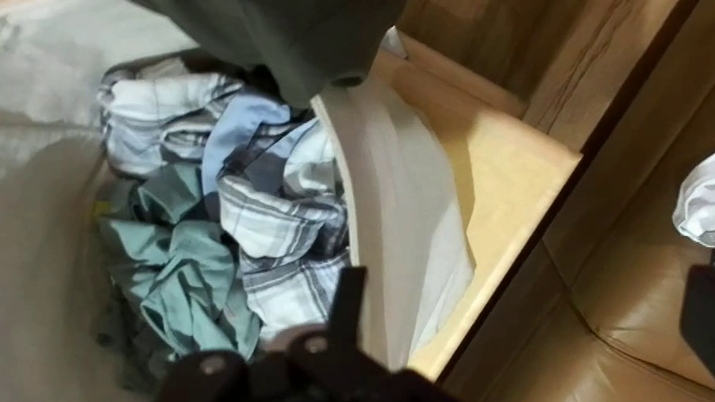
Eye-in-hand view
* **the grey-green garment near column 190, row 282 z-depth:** 50.6 centimeters.
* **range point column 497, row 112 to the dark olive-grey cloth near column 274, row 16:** 40.9 centimeters.
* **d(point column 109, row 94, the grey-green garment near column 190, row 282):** 16.1 centimeters.
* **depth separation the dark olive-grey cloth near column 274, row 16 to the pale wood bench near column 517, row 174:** 36.4 centimeters.
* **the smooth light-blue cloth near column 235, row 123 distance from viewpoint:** 49.2 centimeters.
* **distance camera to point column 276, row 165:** 50.2 centimeters.
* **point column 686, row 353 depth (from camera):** 77.2 centimeters.
